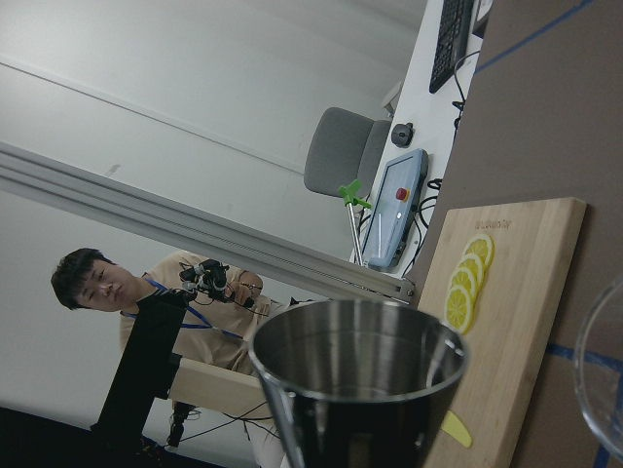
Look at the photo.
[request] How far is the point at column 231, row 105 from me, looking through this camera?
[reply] I'd say 259.2 centimetres.
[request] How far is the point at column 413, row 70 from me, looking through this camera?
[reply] I'd say 143.8 centimetres.
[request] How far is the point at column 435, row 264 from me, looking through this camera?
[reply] I'd say 64.2 centimetres.
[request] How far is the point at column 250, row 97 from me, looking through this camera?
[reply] I'd say 262.0 centimetres.
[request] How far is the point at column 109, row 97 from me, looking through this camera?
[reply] I'd say 245.0 centimetres.
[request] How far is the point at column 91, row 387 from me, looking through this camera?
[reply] I'd say 236.4 centimetres.
